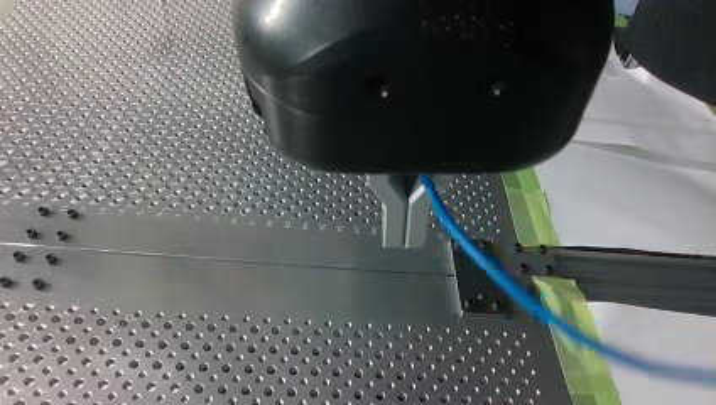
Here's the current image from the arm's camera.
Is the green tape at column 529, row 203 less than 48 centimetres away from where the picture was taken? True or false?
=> false
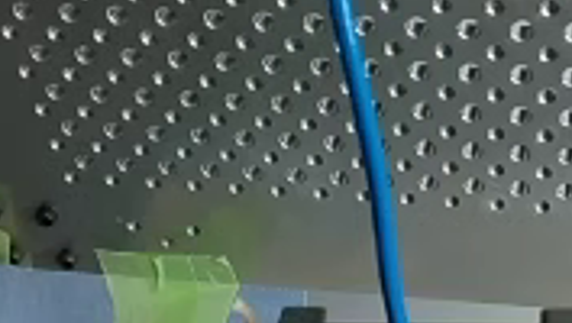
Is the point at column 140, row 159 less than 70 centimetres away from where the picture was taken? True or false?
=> true
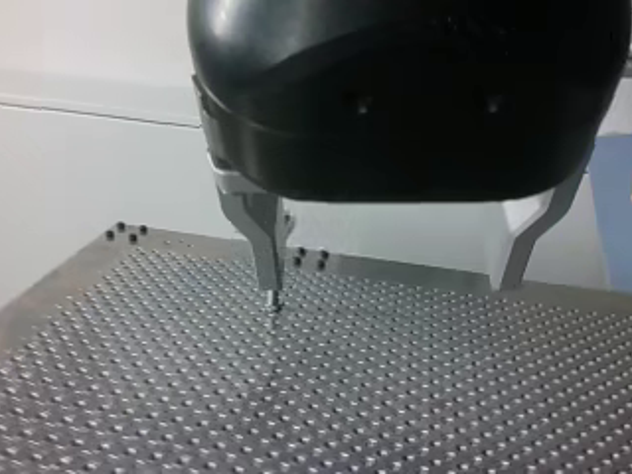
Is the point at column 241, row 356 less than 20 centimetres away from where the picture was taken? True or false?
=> false
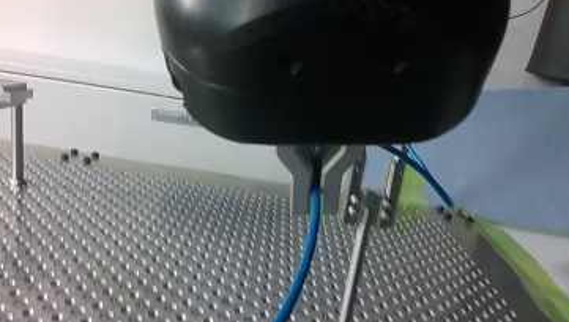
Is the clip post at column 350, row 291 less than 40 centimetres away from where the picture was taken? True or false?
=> true
